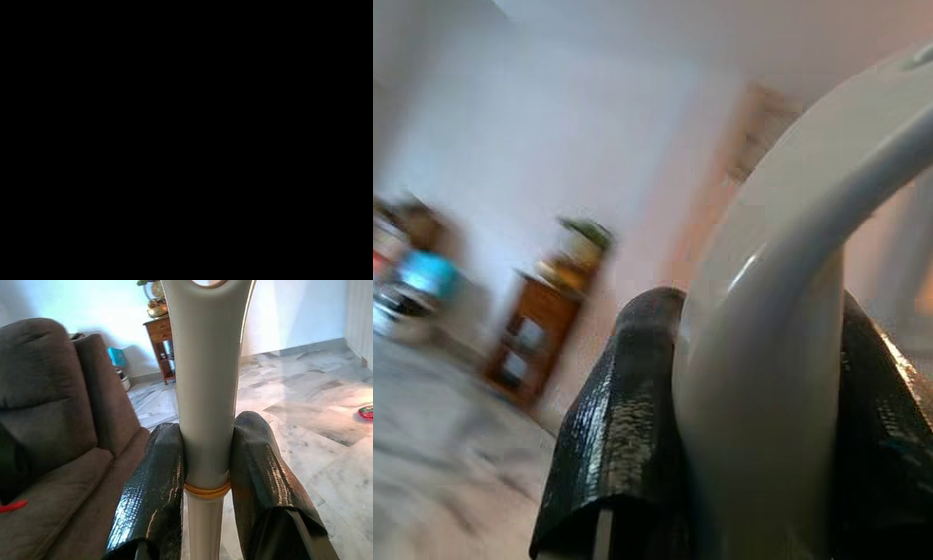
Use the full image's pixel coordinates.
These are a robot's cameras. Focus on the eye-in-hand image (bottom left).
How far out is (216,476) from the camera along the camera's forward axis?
9.4 centimetres

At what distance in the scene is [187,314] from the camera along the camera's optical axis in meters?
0.063

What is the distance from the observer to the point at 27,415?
75.5cm

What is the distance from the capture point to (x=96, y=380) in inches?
29.95

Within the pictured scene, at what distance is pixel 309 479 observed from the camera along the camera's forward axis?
996 millimetres

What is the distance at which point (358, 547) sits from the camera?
2.378 ft

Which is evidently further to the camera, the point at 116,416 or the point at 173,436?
the point at 116,416

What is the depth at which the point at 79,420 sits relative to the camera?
739mm

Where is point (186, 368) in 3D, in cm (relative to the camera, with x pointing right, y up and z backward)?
(-0.1, 1.5, -7.2)

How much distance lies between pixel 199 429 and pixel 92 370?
2.489ft

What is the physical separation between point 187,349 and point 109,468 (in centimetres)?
75.8

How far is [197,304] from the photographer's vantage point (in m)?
0.060

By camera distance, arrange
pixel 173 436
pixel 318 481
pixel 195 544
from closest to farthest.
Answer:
pixel 173 436 → pixel 195 544 → pixel 318 481

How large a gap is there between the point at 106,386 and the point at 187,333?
76.5cm

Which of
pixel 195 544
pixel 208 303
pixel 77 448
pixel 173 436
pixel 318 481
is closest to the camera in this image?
pixel 208 303

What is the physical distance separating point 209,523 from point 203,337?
3.55 inches

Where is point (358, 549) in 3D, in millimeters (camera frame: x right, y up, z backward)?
(514, -394, -720)

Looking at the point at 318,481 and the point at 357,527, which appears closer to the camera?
the point at 357,527

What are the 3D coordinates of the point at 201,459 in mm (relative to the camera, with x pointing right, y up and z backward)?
(5, -15, -89)

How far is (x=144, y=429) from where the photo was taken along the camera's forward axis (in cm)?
90.1

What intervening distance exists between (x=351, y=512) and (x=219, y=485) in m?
0.957

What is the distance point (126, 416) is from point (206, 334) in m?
0.797

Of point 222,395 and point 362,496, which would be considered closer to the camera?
point 222,395
